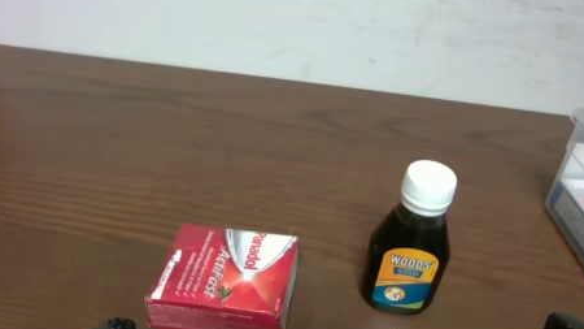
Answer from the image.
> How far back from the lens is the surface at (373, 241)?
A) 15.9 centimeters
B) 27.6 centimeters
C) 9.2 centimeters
B)
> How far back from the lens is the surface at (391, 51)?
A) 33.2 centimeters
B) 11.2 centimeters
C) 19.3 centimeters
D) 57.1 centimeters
D)
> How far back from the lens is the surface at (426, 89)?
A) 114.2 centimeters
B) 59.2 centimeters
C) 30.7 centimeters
B)
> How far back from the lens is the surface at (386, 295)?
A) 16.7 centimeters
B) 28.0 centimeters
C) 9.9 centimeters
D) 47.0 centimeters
B)
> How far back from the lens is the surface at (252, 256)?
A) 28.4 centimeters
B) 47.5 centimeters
A)
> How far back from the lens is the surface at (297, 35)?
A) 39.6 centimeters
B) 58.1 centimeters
B)
